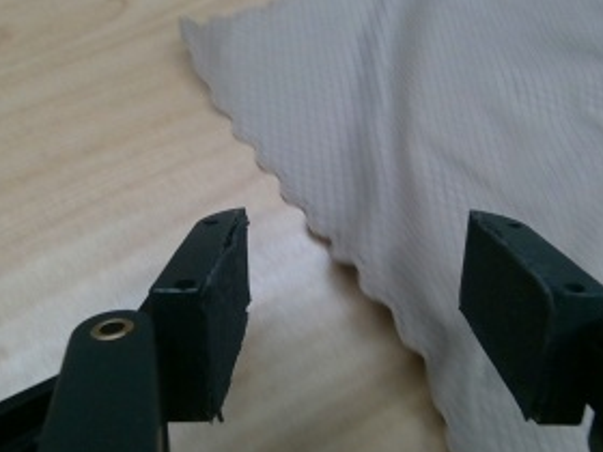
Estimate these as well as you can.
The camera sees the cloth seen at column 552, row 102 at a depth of 0.163 m.
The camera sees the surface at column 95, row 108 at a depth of 0.150 m.
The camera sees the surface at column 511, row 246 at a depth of 0.080 m.
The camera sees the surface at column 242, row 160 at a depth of 0.143 m.
